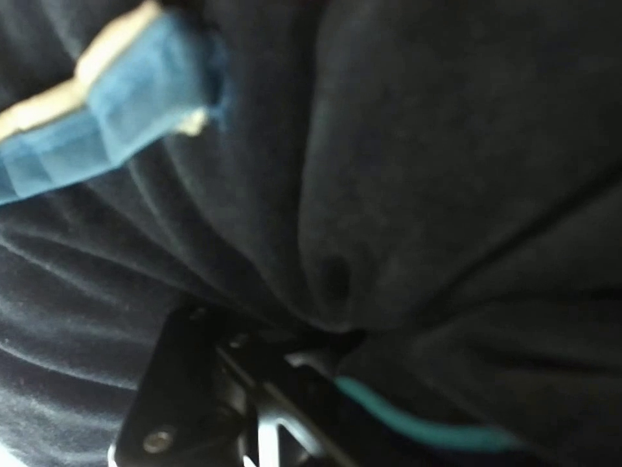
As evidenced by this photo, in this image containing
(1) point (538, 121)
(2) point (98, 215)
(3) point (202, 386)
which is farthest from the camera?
(2) point (98, 215)

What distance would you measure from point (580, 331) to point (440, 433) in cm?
2.9

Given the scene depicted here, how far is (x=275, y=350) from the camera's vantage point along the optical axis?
0.11 m

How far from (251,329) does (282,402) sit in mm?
25

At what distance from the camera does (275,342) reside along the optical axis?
4.60 inches

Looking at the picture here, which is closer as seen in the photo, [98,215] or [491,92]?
[491,92]

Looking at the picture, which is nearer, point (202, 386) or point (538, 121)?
point (538, 121)

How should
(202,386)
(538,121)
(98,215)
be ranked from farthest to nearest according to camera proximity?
(98,215)
(202,386)
(538,121)

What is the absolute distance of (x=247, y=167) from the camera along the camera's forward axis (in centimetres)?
10.0

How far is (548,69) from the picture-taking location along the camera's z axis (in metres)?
0.07

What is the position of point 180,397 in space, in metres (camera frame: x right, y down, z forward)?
(-0.026, 0.033, 0.095)

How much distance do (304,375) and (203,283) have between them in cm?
3.6

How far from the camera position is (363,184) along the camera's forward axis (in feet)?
0.28

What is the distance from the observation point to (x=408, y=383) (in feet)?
0.31

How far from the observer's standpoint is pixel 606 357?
74 millimetres

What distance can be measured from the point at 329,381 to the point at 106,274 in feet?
0.23

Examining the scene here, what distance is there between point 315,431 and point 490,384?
33mm

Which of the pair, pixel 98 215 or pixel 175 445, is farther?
pixel 98 215

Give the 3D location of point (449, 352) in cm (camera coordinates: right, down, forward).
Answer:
(2.5, 2.1, 8.6)

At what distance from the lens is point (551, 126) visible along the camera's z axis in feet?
0.24

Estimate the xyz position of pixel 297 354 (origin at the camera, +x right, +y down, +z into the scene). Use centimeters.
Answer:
(-0.3, 2.9, 11.3)

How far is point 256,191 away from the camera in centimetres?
10.2
